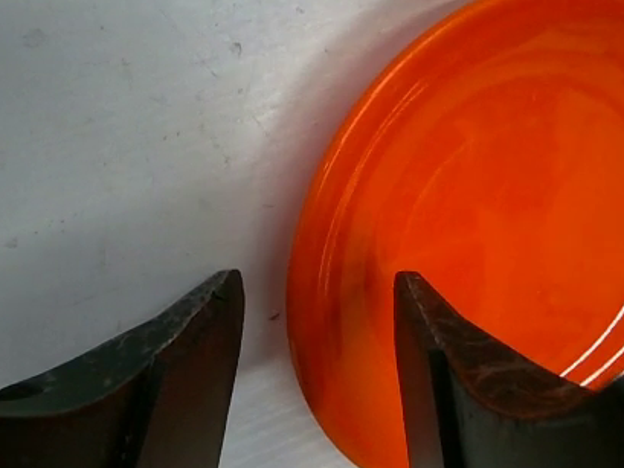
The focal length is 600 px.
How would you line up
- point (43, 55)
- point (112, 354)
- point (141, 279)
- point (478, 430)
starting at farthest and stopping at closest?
point (141, 279)
point (43, 55)
point (112, 354)
point (478, 430)

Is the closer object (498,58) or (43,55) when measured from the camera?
(43,55)

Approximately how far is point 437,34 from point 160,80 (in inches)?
2.54

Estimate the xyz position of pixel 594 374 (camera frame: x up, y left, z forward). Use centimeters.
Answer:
(-4.7, -9.5, 19.9)

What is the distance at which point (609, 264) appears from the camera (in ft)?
0.616

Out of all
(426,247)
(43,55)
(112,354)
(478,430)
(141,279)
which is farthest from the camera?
(426,247)

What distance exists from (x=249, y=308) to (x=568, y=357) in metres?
0.111

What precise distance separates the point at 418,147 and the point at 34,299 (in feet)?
0.322

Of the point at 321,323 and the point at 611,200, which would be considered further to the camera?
the point at 611,200

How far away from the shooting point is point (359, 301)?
16.3 centimetres

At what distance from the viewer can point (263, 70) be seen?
137 mm

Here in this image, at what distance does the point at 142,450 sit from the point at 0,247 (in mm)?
71

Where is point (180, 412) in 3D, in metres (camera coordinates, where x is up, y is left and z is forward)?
(-0.029, 0.021, 0.100)

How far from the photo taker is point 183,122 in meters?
0.135

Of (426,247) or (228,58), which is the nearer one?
(228,58)

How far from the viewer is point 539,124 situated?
0.161m

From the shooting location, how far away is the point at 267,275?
0.508ft

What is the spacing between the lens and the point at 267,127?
14.2 cm

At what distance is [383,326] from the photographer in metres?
0.170

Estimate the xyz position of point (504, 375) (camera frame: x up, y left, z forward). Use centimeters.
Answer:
(-1.9, -2.6, 8.1)

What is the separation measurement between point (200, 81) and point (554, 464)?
4.33 inches

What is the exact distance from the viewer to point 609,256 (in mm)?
187
